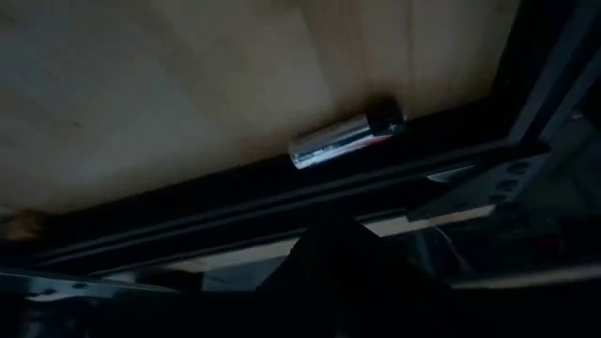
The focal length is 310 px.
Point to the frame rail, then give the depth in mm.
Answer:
(281,203), 154 mm

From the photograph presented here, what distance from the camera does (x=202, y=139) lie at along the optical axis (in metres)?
0.13

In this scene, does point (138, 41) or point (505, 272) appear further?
point (505, 272)

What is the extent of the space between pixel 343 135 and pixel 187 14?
0.07 m

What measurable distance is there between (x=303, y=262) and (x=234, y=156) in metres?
0.09

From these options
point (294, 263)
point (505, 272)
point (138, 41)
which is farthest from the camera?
point (505, 272)

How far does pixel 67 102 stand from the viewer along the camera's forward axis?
0.10 metres

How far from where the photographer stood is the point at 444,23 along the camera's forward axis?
9.7cm

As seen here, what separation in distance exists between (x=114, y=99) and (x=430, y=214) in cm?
16.7

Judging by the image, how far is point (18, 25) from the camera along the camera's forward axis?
81 mm

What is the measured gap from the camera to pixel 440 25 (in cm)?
9.8

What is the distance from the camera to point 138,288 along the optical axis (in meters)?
0.28

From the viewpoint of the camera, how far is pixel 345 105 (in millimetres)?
125

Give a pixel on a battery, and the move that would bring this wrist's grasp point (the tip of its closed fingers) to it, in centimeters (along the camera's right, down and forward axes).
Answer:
(346, 138), offset (0.8, -3.2, 1.6)

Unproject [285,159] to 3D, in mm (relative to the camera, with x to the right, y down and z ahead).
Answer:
(-8, -6, 150)

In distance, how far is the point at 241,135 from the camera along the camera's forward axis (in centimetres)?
13.4

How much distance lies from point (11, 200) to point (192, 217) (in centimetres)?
9.3

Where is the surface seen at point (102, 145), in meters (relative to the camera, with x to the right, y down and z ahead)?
(-0.084, -0.010, 0.127)

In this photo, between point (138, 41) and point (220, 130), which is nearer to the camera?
point (138, 41)
